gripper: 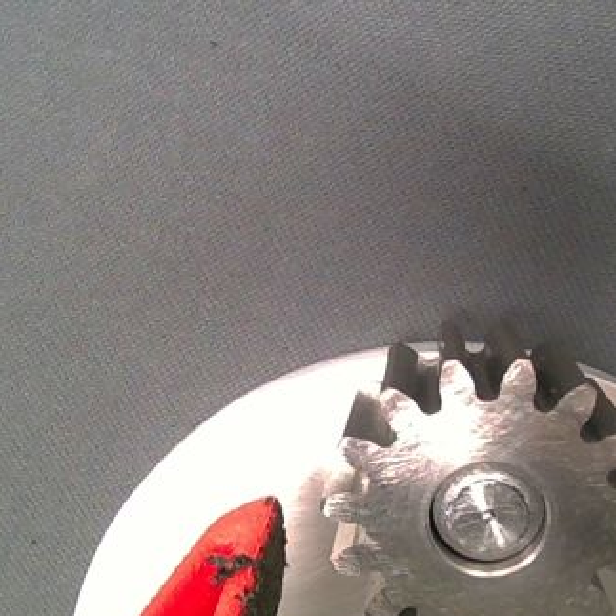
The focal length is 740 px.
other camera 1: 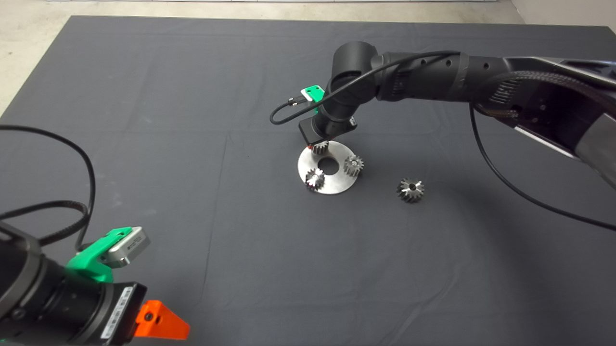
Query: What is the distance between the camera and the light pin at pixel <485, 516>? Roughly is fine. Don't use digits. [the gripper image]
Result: four inches
